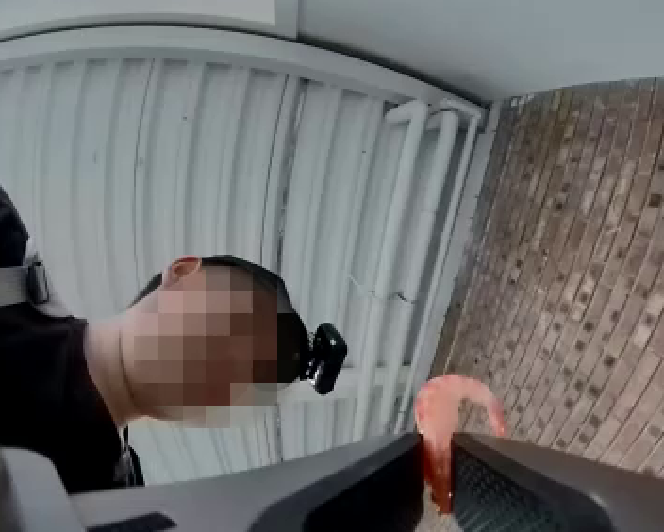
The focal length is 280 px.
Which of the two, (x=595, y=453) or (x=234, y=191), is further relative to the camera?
(x=234, y=191)

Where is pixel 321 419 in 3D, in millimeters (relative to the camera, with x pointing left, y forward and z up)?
(138, 2137, -1203)

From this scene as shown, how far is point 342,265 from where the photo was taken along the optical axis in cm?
177.7

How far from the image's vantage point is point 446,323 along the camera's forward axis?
1.54m

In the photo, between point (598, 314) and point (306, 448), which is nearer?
point (598, 314)

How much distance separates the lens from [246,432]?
208.9 centimetres

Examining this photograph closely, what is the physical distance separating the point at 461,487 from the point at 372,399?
1.83 m

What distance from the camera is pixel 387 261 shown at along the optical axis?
4.480 ft

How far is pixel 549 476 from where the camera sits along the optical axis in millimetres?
50

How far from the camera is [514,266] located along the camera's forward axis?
1.03 metres

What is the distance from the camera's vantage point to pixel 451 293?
1.51 meters

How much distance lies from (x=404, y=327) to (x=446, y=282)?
0.35 meters

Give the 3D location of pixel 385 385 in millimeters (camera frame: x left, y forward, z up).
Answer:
(-299, 1638, -733)

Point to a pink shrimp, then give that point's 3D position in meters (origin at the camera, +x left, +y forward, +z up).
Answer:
(446,417), at (-0.041, 0.095, -0.060)

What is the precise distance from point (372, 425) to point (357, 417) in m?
0.20

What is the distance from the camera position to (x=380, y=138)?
158.2 cm

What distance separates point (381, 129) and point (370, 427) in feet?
6.23

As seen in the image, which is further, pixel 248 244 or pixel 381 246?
pixel 248 244
